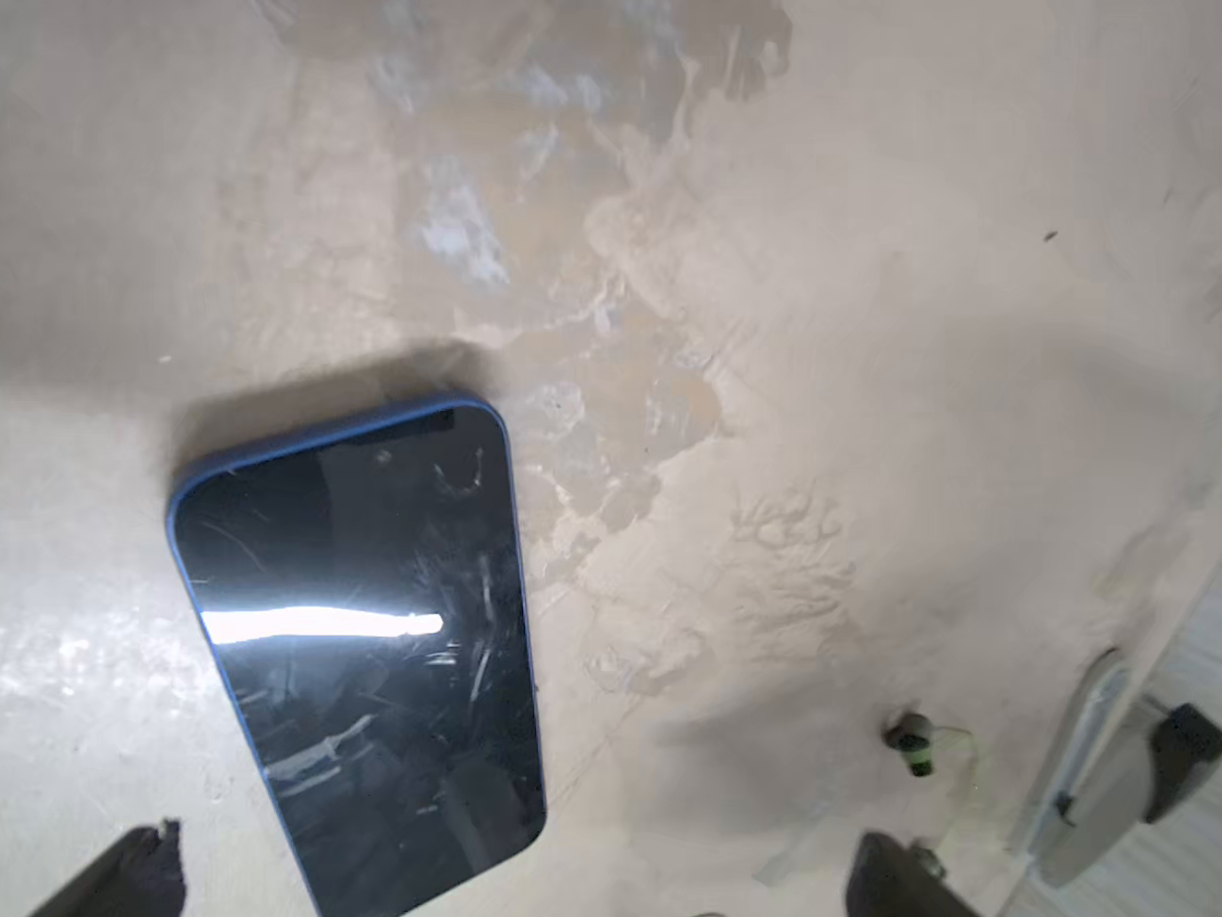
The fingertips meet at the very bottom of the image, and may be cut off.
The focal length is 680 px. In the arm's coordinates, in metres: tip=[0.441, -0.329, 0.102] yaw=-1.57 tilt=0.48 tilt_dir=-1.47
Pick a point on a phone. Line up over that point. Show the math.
Phone: at (340, 532)
Where the gripper would land: (387, 608)
Offset right in the image ~ -0.008 m
Offset up in the image ~ 0.020 m
Image right, in the arm's axes = (cos(yaw), sin(yaw)) = (cos(-1.57), sin(-1.57)) = (0.001, -1.000)
Image up, in the arm's axes = (-sin(yaw), cos(yaw)) = (1.000, 0.001)
Move = offset right * image right + offset up * image up = -0.008 * (0.001, -1.000) + 0.020 * (1.000, 0.001) = (0.020, 0.008) m
Goal = tip + move = (0.441, -0.329) + (0.020, 0.008) = (0.461, -0.321) m
Length of the move = sqrt(0.020**2 + 0.008**2) = 0.022 m
Lined up to begin with (within 0.02 m)? 0.022 >= 0.02, so no
